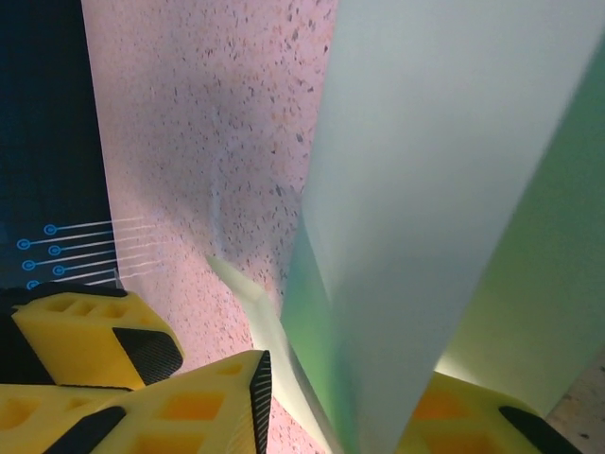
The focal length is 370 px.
which is deeper point (100, 144) or point (420, 290)
=> point (100, 144)
Give me the range from the camera to point (433, 200).
=> ~93 millimeters
Tell me the distance between point (579, 84) and point (96, 379).
=> ~172 millimeters
Let me know the depth of point (285, 244).
=> ~157 millimeters
Now find how far point (100, 144) is from point (345, 234).
=> ~610 millimeters
Tell me the distance from the viewpoint to point (579, 84).
=> ~65 millimeters
Estimate the camera's range to point (96, 379).
=> ~143 millimeters
Is distance camera to point (345, 234) smaller than 50 millimeters?
=> no
